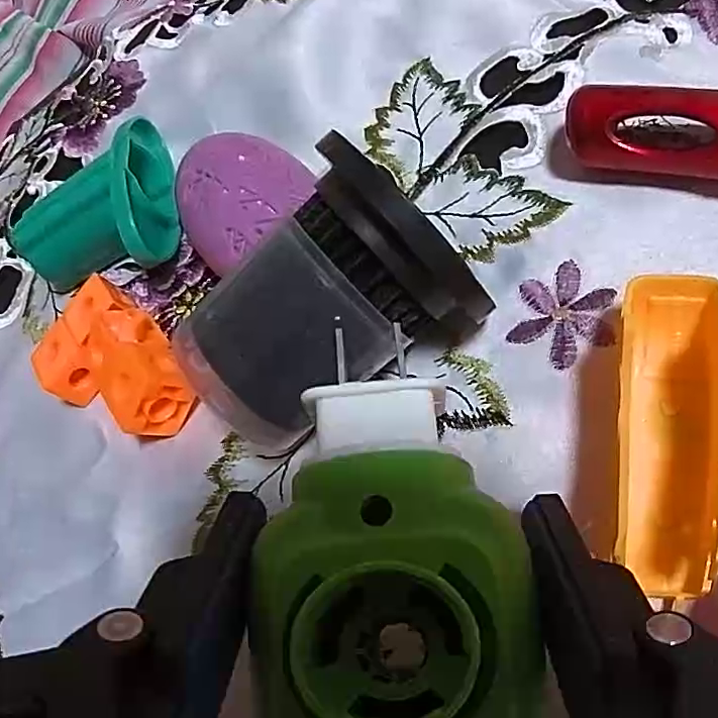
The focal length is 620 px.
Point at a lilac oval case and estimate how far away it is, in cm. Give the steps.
Location: (241, 186)
Edge pixels: (186, 234), (277, 146)
Size in pixels = √((277 - 186)² + (234 - 146)²) = 127 px
Physical size ≈ 3.9 cm
Depth = focal length × physical size / size in pixels = 620 × 3.9 / 127 = 19.0 cm
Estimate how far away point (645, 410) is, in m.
0.13
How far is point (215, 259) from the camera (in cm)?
17.5
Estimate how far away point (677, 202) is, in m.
0.16
